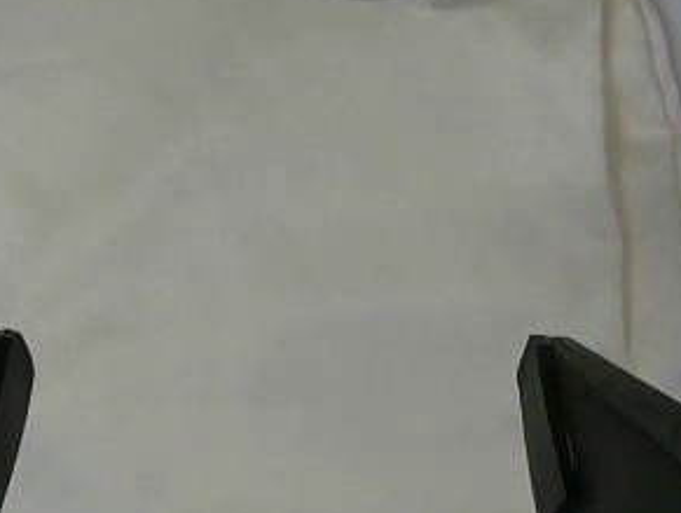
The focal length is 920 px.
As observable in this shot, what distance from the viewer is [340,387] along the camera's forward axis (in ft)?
1.270

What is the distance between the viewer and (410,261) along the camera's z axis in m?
0.376

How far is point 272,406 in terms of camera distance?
39.6cm

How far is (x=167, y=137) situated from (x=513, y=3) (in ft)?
0.517

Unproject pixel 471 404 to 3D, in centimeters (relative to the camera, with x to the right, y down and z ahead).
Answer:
(5.2, 5.9, 37.4)

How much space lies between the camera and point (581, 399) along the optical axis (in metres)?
0.127

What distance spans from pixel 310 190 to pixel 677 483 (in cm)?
29.8

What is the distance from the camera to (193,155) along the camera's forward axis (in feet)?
1.310

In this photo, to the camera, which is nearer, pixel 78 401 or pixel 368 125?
pixel 368 125

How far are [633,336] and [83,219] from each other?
24.4cm

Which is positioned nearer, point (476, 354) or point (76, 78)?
point (476, 354)

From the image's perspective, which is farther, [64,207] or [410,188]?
[64,207]

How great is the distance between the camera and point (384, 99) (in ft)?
1.222

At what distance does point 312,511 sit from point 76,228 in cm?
16.6

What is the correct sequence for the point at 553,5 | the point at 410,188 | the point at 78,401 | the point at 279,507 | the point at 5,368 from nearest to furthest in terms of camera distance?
the point at 5,368 < the point at 553,5 < the point at 410,188 < the point at 279,507 < the point at 78,401

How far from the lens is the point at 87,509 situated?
42.5 cm

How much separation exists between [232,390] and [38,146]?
146mm

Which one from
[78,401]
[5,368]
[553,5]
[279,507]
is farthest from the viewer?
[78,401]

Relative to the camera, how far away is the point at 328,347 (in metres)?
0.388

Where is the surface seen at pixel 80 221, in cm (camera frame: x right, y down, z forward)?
(-12.0, -1.6, 42.0)

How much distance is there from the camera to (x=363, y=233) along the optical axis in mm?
380

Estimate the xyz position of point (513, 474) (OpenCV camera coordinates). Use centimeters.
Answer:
(6.9, 8.7, 37.1)

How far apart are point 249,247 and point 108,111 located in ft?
0.298
